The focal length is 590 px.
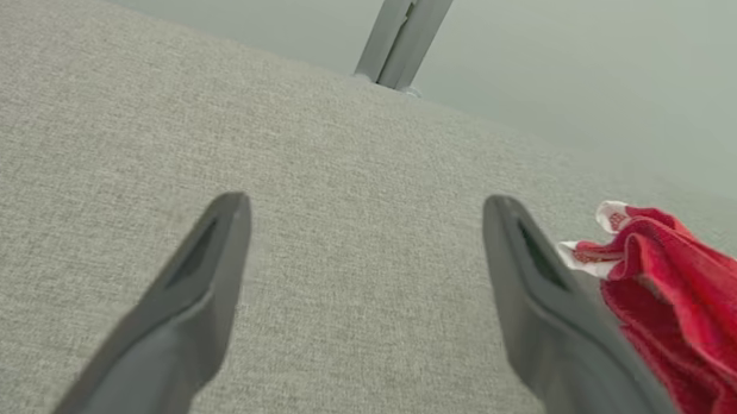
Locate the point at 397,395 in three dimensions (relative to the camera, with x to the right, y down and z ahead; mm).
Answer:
(11, 68, 213)

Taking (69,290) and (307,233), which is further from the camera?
(307,233)

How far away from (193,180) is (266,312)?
0.075m

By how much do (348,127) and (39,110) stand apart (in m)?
0.163

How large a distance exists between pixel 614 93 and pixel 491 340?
25.44 inches

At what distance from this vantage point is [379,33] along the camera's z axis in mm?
700

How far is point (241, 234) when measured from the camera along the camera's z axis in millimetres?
97

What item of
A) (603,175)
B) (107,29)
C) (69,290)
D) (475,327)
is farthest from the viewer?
(603,175)

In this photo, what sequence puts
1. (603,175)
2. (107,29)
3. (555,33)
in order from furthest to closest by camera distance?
(555,33), (603,175), (107,29)

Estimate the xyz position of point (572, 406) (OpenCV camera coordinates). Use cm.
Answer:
(2.5, 2.5, 7.3)

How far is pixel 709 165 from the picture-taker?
2.936ft

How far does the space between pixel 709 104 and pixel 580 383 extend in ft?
2.916

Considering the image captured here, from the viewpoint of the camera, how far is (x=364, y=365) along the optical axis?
0.217m

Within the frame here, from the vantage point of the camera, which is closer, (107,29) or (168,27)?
(107,29)

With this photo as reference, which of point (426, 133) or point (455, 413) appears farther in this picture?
point (426, 133)

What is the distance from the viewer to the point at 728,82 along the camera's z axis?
0.798 meters

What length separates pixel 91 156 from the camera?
242 mm

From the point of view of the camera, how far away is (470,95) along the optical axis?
0.769 meters

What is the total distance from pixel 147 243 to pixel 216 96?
0.121 m

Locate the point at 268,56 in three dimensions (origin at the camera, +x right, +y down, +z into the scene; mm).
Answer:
(-70, -107, 403)

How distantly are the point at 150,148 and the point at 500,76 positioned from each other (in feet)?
1.910

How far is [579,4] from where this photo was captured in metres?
0.698

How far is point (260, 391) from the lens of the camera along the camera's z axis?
0.635ft
